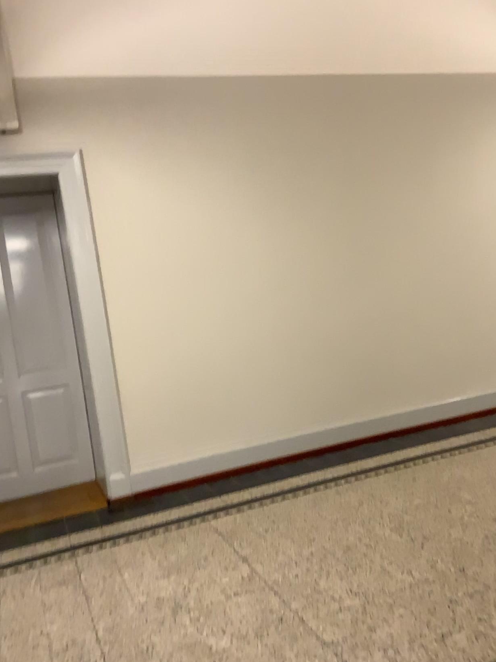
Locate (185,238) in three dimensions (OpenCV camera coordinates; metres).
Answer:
(-0.46, -0.68, 4.82)

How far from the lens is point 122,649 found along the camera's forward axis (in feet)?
8.86

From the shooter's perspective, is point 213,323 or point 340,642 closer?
point 340,642

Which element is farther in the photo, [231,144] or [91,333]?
[231,144]

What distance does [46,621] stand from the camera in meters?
3.03

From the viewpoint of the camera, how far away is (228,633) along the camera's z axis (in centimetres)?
271

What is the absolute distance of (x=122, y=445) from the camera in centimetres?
467

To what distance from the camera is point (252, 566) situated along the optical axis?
3335 millimetres

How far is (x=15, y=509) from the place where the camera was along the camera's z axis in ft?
15.2

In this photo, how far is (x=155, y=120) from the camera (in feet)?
15.5

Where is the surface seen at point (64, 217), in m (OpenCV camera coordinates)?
(-1.27, -0.78, 4.52)

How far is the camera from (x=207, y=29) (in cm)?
476

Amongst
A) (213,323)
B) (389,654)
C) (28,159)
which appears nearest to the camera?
(389,654)

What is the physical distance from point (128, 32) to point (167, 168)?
3.24ft

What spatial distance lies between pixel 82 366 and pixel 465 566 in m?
2.85

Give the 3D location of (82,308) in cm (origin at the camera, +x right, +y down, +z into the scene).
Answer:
(-115, -16, 455)

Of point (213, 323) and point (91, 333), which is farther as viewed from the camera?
point (213, 323)

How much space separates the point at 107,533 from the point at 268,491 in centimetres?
113

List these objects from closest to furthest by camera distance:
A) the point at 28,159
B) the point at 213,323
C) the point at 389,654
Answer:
the point at 389,654 → the point at 28,159 → the point at 213,323

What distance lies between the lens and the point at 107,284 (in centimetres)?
464

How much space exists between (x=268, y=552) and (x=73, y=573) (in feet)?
3.47

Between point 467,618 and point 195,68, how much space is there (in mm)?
4005

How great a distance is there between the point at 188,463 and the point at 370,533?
1.71 m
